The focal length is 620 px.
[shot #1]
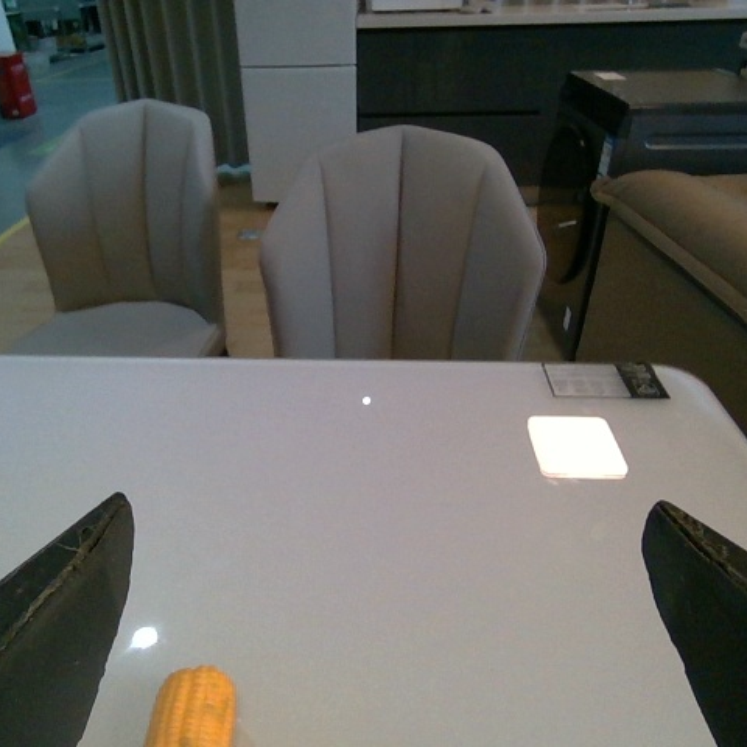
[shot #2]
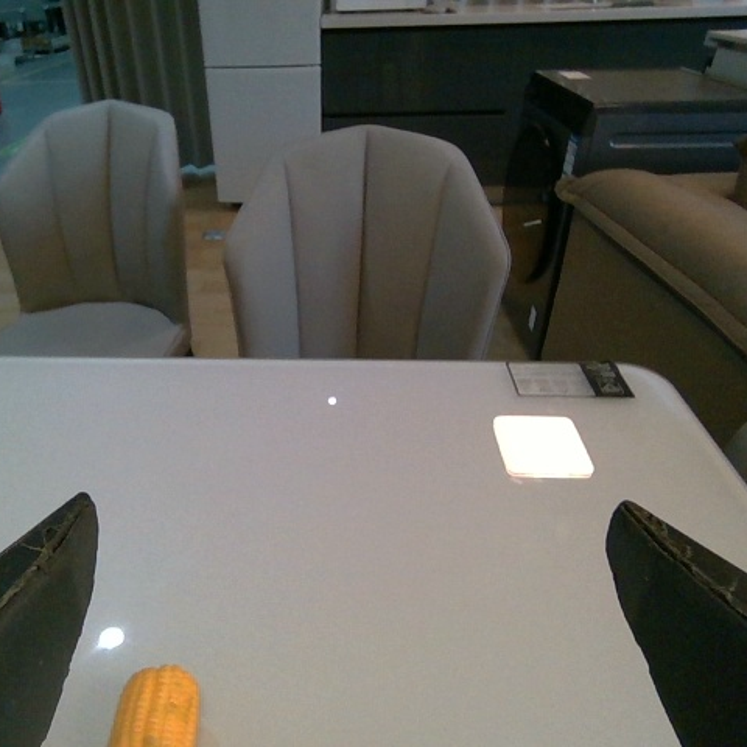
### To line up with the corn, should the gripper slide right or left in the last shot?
Left.

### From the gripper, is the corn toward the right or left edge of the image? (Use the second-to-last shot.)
Left.

